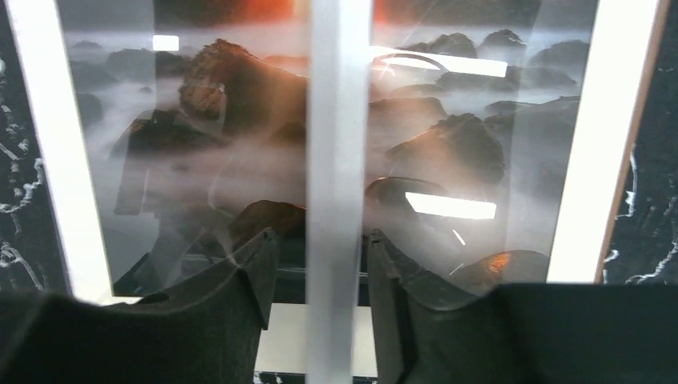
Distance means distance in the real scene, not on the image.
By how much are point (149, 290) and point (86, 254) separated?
0.042 meters

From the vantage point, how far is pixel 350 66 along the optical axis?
0.166 m

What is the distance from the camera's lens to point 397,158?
0.177m

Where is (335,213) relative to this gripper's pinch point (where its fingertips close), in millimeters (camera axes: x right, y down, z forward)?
(6, -8, 38)

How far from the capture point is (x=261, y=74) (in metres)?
0.170

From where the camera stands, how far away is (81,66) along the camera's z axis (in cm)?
17.5

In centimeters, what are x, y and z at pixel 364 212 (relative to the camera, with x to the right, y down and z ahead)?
(1.4, 0.9, 18.6)

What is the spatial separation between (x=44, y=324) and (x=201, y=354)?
3.5 centimetres

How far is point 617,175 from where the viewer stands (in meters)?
0.175

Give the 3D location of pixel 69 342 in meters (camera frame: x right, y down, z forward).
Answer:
(-0.030, 0.016, 0.038)

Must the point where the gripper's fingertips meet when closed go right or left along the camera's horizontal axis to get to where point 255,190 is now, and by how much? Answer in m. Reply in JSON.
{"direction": "left", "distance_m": 0.037}

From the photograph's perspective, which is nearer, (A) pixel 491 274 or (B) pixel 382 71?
(B) pixel 382 71

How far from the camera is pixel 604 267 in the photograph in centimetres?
18.9

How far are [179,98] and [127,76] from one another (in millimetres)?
28

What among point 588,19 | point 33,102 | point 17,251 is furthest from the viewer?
point 17,251

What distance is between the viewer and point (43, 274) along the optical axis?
0.698ft

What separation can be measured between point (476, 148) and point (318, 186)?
0.271 ft

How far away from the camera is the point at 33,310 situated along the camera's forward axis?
0.033 metres

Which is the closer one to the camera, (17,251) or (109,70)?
(109,70)

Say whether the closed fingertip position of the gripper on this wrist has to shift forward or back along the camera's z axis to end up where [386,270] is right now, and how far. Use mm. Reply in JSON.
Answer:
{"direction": "back", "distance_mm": 53}

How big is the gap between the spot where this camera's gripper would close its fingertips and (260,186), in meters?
0.055

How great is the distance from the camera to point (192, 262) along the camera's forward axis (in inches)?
7.94

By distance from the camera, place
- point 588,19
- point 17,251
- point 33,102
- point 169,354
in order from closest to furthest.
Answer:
1. point 169,354
2. point 588,19
3. point 33,102
4. point 17,251

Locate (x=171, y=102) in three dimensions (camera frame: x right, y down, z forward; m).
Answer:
(-0.086, -0.048, 0.177)

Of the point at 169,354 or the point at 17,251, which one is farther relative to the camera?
the point at 17,251

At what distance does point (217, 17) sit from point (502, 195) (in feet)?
0.548

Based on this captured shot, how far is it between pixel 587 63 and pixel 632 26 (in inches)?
0.91
